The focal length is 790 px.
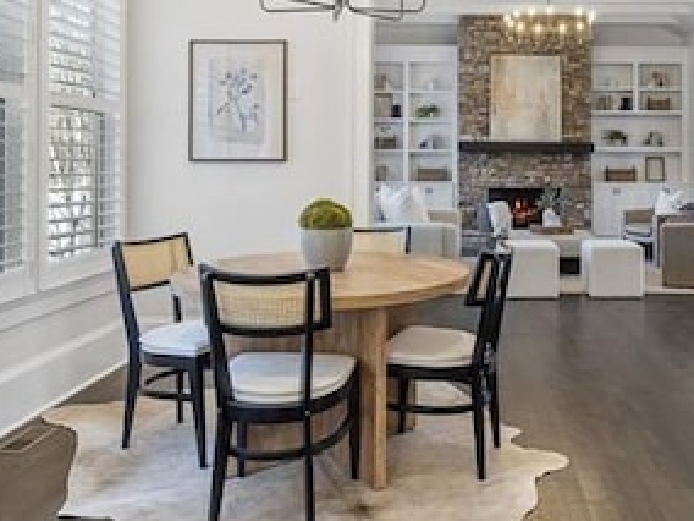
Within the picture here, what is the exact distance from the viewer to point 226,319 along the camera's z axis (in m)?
2.66

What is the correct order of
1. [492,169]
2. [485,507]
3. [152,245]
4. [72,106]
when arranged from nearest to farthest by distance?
[485,507] < [152,245] < [72,106] < [492,169]

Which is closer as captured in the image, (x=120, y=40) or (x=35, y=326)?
(x=35, y=326)

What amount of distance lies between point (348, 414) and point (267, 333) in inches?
25.3

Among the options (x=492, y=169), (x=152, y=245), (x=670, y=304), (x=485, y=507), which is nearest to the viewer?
(x=485, y=507)

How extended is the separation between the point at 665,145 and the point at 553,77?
1.98 meters

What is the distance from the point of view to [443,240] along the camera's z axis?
7218 millimetres

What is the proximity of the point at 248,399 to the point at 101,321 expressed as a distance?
2.41m

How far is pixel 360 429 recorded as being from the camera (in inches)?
124

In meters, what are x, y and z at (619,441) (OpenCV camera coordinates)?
(1.19, 0.78, 3.42)

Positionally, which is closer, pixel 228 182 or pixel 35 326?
pixel 35 326

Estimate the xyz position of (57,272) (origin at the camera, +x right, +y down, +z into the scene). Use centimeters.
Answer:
(-143, 4, 433)

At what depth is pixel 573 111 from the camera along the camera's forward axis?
10458mm

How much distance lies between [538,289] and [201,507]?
4.54 m

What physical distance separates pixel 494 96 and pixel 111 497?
851 cm

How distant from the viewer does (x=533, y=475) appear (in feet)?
10.2

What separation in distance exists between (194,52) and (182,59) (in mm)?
90

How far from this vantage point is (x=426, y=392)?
423 centimetres

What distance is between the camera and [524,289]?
22.7ft

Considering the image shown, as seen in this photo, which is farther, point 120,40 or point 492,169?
point 492,169

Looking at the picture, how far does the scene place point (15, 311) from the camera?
402cm

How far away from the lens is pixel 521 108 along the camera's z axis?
10.5 metres

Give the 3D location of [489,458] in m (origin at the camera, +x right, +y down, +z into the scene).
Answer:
(0.59, 0.80, 3.28)
